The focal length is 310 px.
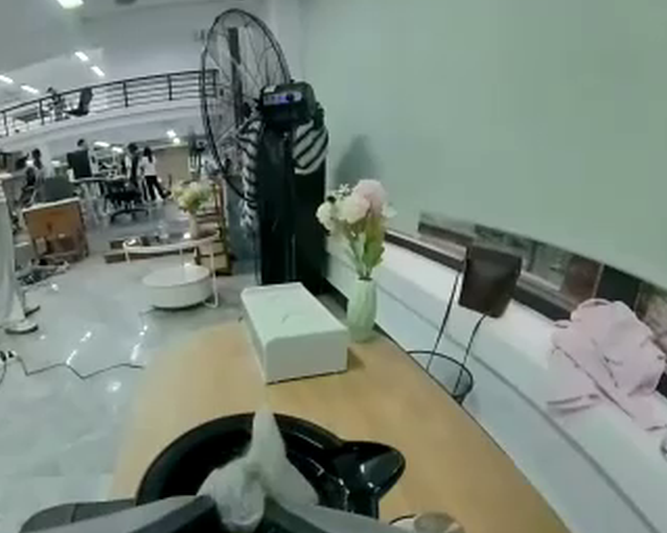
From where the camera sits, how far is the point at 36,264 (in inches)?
110.23

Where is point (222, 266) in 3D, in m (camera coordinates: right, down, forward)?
(-0.931, -0.023, 2.621)

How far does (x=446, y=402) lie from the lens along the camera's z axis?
0.471 metres

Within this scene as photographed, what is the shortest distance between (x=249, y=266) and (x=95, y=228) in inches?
136.40

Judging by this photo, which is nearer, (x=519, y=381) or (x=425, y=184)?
(x=519, y=381)

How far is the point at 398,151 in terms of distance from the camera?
169.3cm

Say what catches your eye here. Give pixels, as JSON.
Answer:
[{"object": "tea bag", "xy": [243, 481]}]

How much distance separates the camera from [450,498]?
297 mm

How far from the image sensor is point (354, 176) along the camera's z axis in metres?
2.181

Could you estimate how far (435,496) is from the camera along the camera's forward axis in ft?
0.982

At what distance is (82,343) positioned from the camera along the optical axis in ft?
4.608

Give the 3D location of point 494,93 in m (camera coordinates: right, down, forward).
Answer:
(0.576, -0.615, 1.093)

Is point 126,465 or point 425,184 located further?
point 425,184

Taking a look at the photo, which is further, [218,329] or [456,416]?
[218,329]

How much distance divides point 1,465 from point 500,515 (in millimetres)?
1413

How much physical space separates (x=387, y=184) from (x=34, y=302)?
2.856 metres

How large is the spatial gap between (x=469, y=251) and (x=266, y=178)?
1.159 m

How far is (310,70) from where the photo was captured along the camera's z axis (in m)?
2.588
